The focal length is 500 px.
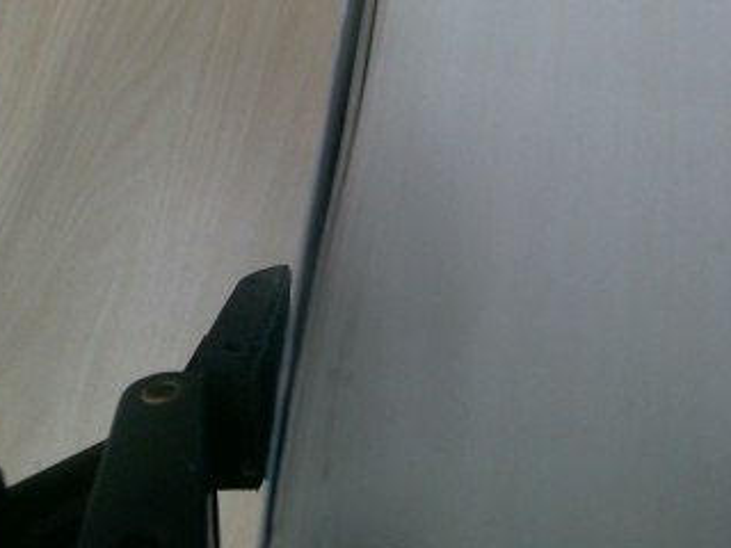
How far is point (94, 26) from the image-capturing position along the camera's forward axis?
292mm

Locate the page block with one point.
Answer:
[542, 275]

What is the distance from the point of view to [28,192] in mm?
261

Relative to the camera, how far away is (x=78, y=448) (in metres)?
0.24

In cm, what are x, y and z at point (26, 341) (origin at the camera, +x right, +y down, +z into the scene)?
(-17.5, 3.5, 24.4)

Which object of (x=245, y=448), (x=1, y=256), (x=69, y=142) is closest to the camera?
(x=245, y=448)

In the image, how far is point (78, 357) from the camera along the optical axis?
9.73 inches

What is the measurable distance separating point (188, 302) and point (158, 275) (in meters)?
0.02

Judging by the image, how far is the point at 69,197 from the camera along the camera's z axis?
0.870 feet

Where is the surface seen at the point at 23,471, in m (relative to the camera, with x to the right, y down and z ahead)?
(-0.166, 0.096, 0.230)

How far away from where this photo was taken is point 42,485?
63 millimetres

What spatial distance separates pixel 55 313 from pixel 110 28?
0.18 meters

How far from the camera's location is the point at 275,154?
11.74 inches

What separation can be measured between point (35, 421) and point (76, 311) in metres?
0.06

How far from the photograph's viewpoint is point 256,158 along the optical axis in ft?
0.97

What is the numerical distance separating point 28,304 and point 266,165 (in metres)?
0.15

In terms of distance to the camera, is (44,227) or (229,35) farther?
(229,35)

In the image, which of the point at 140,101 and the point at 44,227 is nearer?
the point at 44,227
